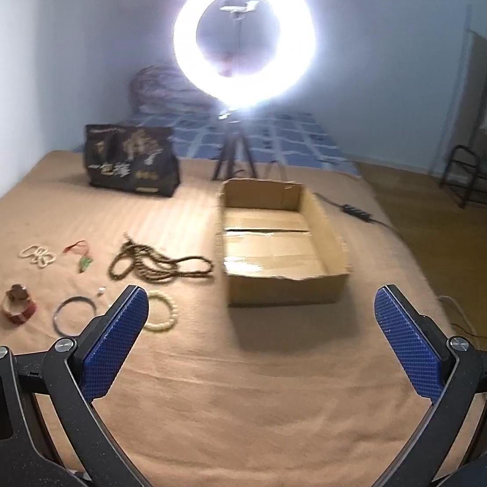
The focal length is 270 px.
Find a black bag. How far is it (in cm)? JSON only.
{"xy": [134, 159], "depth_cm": 53.1}
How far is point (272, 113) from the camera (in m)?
1.46
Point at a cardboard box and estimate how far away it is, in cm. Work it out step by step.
Pixel: (285, 254)
Endpoints: (221, 242), (339, 239)
Size in pixels = √((339 - 221)² + (242 - 239)²) = 118 px
Real size ≈ 19.3 cm
Distance from the camera = focal length · real size / size in pixels = 270 · 19.3 / 118 = 44.2 cm
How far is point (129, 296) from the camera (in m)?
0.09
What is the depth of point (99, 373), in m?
0.06
